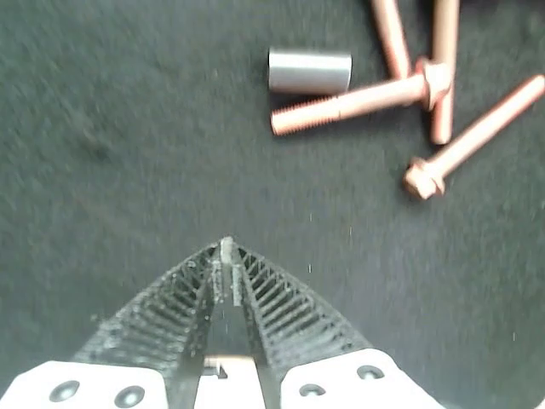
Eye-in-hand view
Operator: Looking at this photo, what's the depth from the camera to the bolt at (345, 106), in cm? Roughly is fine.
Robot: ~16 cm
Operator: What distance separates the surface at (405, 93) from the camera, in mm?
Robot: ~157 mm
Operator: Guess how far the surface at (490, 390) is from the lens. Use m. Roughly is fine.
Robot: ~0.20 m
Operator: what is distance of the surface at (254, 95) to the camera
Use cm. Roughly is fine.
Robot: ~17 cm
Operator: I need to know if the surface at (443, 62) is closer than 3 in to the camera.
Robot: no
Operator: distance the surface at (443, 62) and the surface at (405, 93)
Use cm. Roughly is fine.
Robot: ~2 cm
